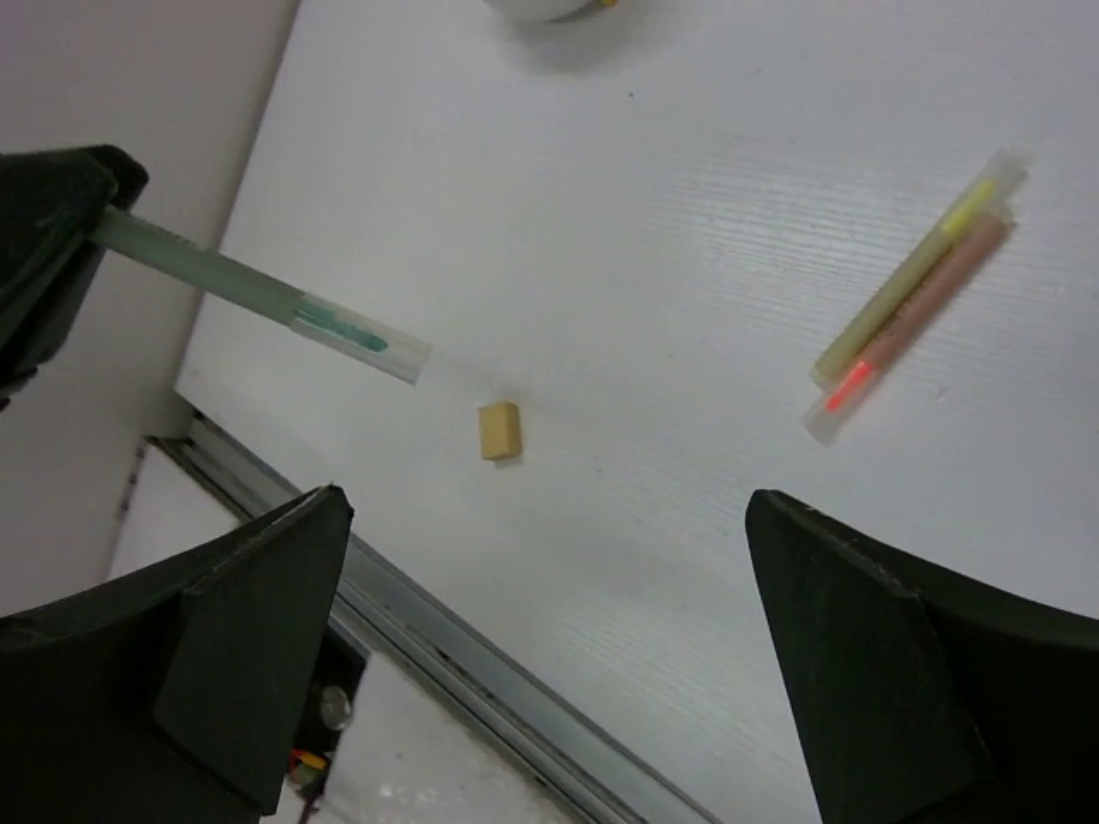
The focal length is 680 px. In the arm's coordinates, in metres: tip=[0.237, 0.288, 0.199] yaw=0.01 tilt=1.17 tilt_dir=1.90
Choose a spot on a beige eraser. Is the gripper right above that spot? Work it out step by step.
Beige eraser: at (502, 442)
Spot straight below the gripper: (813, 526)
Error right in the image: about -0.170 m
Error up in the image: about 0.054 m
Image right, in the arm's axes = (cos(yaw), sin(yaw)) = (cos(0.01), sin(0.01)) = (1.000, 0.010)
Image up, in the arm's axes = (-sin(yaw), cos(yaw)) = (-0.010, 1.000)
Move = error right * image right + error up * image up = -0.170 * (1.000, 0.010) + 0.054 * (-0.010, 1.000) = (-0.171, 0.052) m
Target = tip + move = (0.237, 0.288) + (-0.171, 0.052) = (0.066, 0.340) m
Length of the move = sqrt((-0.171)^2 + 0.052^2) = 0.179 m
Lined up (within 0.02 m)? 0.179 >= 0.02, so no
